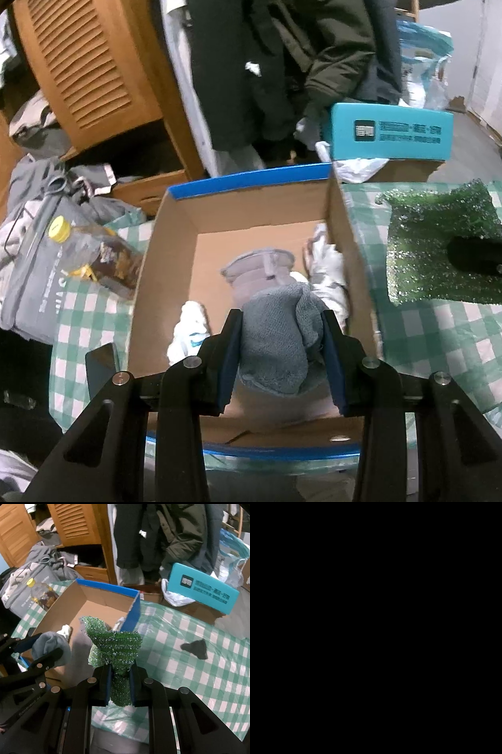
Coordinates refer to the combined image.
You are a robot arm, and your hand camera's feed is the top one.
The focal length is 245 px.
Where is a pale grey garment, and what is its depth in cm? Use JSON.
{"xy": [257, 270], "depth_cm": 27.2}
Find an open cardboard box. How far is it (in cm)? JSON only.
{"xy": [170, 270], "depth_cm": 29.8}
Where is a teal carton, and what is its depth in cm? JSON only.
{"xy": [389, 133], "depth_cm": 48.2}
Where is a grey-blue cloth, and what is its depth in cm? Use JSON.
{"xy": [277, 338], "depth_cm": 9.6}
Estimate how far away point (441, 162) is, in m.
0.537
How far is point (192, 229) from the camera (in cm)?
37.3
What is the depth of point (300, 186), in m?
0.311
